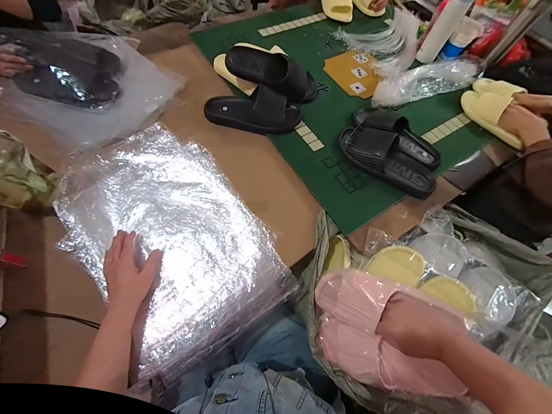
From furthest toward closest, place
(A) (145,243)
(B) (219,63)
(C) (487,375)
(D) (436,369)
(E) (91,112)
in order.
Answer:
(B) (219,63) > (E) (91,112) > (A) (145,243) > (D) (436,369) > (C) (487,375)

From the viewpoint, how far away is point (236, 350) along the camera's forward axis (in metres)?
0.566

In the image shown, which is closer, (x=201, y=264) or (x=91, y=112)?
(x=201, y=264)

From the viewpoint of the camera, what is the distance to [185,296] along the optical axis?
1.529 ft

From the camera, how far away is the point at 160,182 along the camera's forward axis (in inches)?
21.90

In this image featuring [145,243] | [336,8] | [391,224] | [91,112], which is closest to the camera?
[145,243]

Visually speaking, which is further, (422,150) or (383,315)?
(422,150)

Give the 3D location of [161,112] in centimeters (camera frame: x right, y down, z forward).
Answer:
(-32.0, -26.3, 64.6)

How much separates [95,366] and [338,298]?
0.440 meters

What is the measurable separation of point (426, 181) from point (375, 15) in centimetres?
80.7

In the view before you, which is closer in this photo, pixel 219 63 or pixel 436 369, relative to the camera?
pixel 436 369

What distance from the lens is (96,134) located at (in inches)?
24.75

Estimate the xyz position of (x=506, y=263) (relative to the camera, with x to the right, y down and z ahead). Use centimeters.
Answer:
(58.7, 14.5, 59.1)

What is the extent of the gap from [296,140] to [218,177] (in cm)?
25.4

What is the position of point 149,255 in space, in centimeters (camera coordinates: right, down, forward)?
(-26.0, 10.0, 47.7)

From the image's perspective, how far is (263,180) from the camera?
0.672 metres

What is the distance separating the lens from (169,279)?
18.76 inches

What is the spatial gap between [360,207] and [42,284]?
76.1 centimetres

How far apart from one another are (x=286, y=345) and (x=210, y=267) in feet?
0.827

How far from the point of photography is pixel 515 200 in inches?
29.55

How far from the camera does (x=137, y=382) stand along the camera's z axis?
409 mm

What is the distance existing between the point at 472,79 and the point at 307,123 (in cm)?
63.5

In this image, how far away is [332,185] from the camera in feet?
2.293
